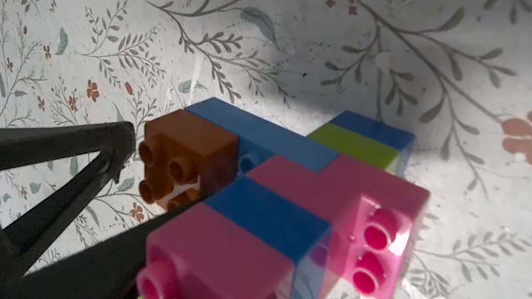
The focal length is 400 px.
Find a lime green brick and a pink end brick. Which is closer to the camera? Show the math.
Lime green brick: at (359, 147), depth ~ 15.1 cm
Pink end brick: at (371, 206), depth ~ 11.9 cm
Depths: 11.9 < 15.1
Closer: pink end brick
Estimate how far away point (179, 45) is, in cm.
23.9
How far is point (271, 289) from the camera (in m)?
0.09
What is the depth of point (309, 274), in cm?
10.2
